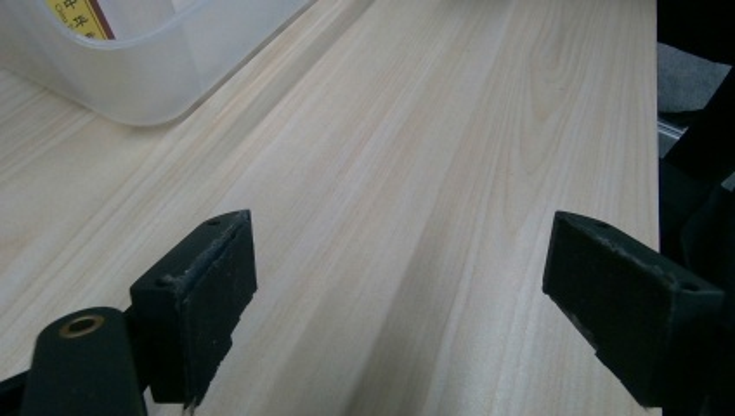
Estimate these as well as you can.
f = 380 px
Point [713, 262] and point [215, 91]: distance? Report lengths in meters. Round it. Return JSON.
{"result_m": 0.31}

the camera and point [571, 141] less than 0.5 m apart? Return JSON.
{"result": true}

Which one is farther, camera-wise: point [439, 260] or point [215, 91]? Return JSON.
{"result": "point [215, 91]"}

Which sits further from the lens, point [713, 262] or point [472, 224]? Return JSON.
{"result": "point [713, 262]"}

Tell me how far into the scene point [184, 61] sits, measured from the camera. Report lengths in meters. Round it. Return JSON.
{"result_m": 0.15}

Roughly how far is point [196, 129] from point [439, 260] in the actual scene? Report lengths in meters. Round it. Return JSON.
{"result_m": 0.13}

